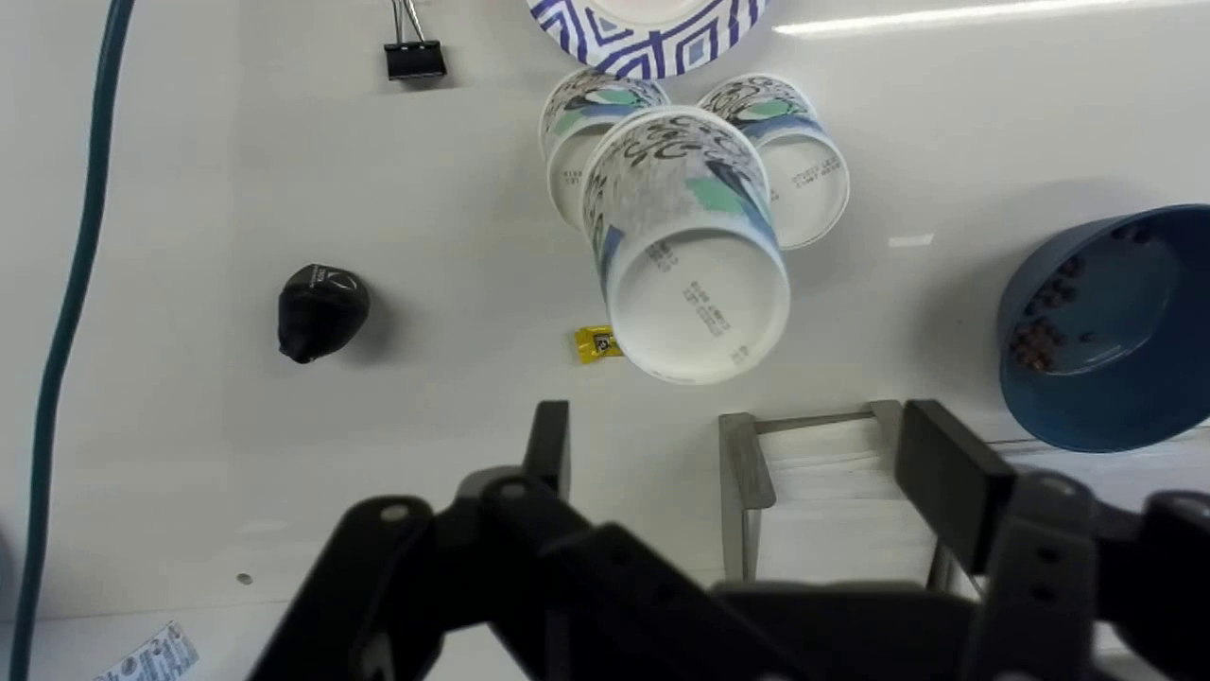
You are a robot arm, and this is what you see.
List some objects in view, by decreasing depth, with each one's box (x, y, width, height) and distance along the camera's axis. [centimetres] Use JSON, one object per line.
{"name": "blue bowl", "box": [997, 205, 213, 247], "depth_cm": 51.4}
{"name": "yellow candy wrapper", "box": [575, 326, 49, 38], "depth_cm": 50.8}
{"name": "white napkin", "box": [757, 418, 178, 167], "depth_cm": 47.3}
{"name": "metal napkin holder", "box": [718, 400, 185, 181], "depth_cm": 47.2}
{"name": "black plastic object", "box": [278, 264, 93, 99], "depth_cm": 44.7}
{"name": "black binder clip", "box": [384, 0, 63, 80], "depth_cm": 41.1}
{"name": "patterned paper cup", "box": [539, 68, 130, 161], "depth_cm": 35.9}
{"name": "patterned paper cup", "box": [700, 75, 150, 175], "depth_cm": 35.1}
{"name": "patterned paper cup", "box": [582, 106, 208, 279], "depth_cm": 25.0}

